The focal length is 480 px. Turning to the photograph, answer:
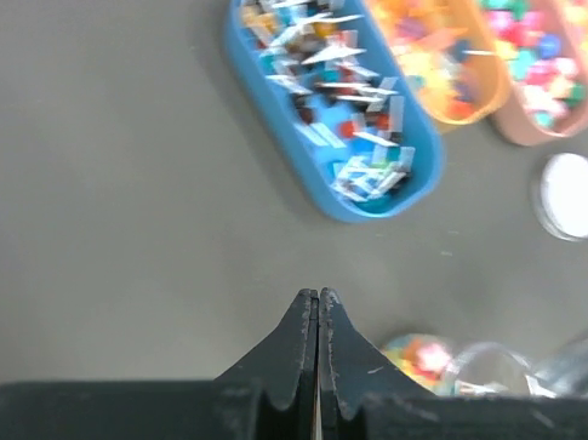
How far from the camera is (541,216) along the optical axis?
1.450ft

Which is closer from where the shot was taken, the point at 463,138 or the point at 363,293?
the point at 363,293

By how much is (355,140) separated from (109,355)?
232 mm

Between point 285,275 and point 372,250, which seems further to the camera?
point 372,250

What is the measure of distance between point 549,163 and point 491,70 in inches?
4.88

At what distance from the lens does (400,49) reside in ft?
1.325

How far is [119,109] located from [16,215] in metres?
0.092

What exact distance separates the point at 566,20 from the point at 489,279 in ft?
0.834

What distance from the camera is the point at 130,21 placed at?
1.088 ft

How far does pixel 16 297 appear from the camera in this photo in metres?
0.281

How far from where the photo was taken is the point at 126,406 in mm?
34

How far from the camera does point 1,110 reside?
0.295 meters

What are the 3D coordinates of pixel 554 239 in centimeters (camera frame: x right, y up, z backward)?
(25.4, -1.9, -44.7)

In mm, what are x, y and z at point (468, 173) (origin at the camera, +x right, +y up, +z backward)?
(156, 41, -419)

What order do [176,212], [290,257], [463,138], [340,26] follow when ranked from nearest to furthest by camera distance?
[176,212] → [290,257] → [340,26] → [463,138]

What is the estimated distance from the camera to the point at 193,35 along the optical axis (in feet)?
1.136

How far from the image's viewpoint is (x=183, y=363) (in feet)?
1.009
